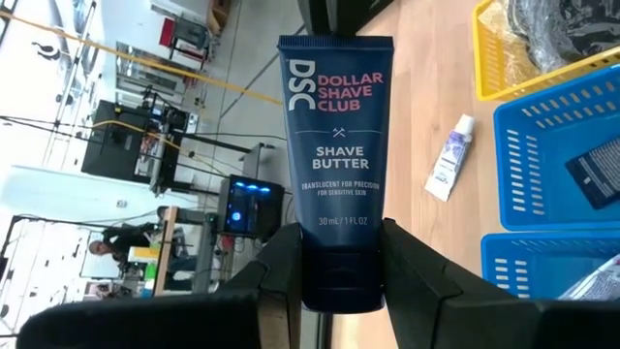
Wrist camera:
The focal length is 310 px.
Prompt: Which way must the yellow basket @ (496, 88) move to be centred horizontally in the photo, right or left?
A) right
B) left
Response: B)

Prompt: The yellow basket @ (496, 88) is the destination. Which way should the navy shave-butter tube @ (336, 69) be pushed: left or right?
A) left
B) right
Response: B)

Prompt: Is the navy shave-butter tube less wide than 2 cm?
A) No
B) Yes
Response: A)

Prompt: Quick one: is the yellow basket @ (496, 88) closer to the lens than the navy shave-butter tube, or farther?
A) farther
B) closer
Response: A)

